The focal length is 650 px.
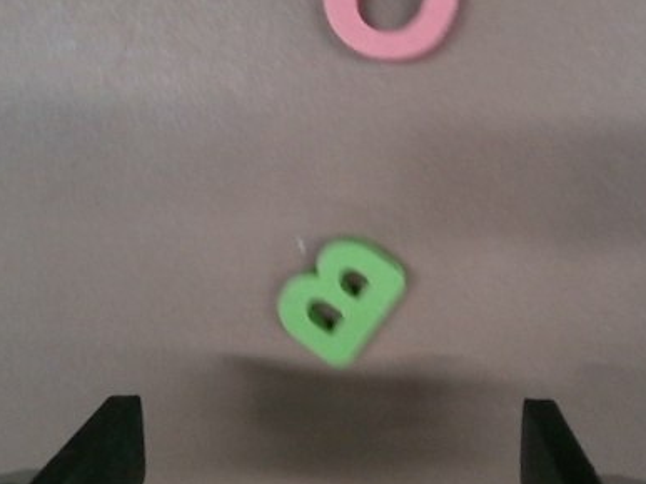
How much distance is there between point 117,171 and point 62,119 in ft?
0.068

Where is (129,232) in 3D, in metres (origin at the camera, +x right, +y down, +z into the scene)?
(-0.054, -0.003, 0.185)

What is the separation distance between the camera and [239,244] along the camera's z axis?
0.594ft

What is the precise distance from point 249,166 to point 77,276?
0.060 m

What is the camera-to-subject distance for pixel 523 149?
0.537 ft

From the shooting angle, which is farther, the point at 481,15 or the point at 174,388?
the point at 174,388

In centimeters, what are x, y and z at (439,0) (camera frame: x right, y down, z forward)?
(2.8, -5.9, 15.2)

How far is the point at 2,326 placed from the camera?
7.77 inches

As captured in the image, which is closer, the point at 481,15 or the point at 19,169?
the point at 481,15

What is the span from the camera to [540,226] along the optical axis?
16.7 centimetres

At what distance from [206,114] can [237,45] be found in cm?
2.0

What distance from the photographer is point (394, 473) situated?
7.39 inches

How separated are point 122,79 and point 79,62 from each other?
0.042ft

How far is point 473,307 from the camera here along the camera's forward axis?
6.87 inches

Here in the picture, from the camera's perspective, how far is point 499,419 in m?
0.180

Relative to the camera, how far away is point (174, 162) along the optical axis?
0.588 ft

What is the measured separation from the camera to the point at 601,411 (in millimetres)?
175

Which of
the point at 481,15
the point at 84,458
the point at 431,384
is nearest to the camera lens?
the point at 84,458

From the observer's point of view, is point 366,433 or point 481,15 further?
point 366,433

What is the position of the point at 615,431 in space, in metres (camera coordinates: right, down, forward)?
(0.080, 0.052, 0.175)

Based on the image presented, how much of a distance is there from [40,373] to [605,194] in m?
0.167

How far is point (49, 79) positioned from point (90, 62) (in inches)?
0.51

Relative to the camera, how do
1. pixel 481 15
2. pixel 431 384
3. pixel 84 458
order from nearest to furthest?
pixel 84 458
pixel 481 15
pixel 431 384
